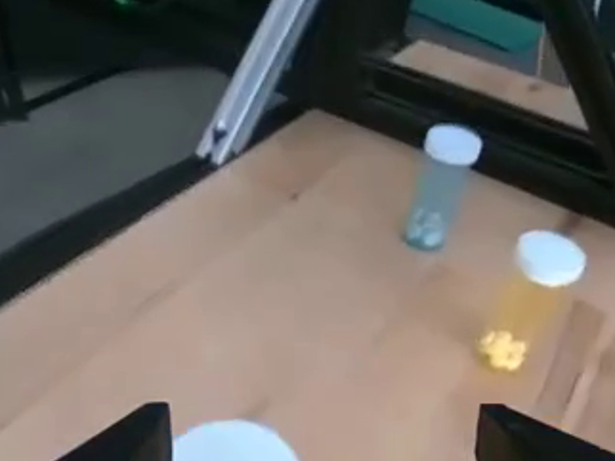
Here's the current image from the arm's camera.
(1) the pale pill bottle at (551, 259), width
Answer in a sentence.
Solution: From the image, the width of the pale pill bottle at (551, 259) is estimated at 2.4 centimeters.
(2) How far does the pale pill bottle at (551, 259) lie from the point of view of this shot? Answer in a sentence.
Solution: The camera sees the pale pill bottle at (551, 259) at a depth of 23.8 centimeters.
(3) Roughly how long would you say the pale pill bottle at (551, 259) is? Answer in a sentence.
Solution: Measured end to end, the pale pill bottle at (551, 259) is approximately 6.5 centimeters.
